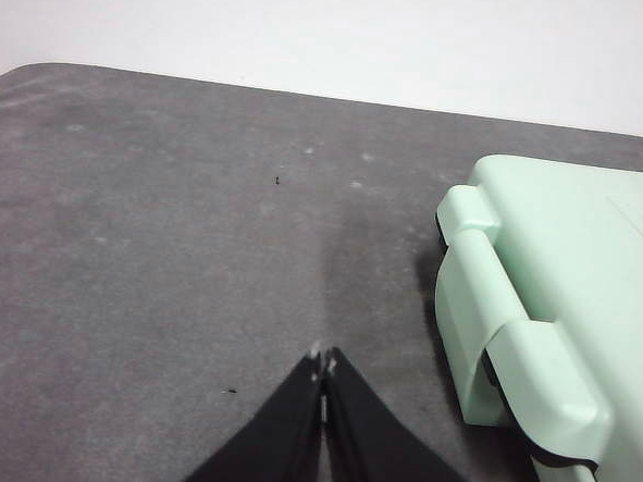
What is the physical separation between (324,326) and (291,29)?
1.571ft

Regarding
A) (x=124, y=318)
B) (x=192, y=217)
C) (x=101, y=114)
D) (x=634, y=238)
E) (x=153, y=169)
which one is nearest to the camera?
(x=634, y=238)

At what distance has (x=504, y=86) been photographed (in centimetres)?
69.4

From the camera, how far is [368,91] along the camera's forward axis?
69.5cm

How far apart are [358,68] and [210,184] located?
13.40 inches

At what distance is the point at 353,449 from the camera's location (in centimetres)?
7.7

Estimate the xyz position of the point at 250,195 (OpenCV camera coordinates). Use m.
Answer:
(-0.061, -0.040, 0.427)

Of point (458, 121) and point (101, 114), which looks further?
point (458, 121)

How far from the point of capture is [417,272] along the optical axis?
0.361 meters

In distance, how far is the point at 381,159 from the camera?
0.528 metres

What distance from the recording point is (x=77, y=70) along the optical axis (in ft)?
2.167

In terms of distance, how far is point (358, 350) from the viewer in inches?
11.34

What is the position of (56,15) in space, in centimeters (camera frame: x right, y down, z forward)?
(-33.6, -28.6, 63.3)

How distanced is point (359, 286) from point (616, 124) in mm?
594

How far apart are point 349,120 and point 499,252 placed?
15.47 inches

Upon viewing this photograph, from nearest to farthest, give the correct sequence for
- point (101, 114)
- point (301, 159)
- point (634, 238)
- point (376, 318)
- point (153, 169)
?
1. point (634, 238)
2. point (376, 318)
3. point (153, 169)
4. point (301, 159)
5. point (101, 114)

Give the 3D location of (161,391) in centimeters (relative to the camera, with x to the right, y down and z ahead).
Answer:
(-8.0, 7.5, 24.9)

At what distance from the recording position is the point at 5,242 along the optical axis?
332 mm

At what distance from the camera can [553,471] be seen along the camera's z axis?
19.6cm

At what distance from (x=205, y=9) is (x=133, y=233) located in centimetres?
39.9

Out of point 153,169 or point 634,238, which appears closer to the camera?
point 634,238

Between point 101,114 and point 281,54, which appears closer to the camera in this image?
point 101,114

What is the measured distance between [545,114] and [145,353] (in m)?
0.660
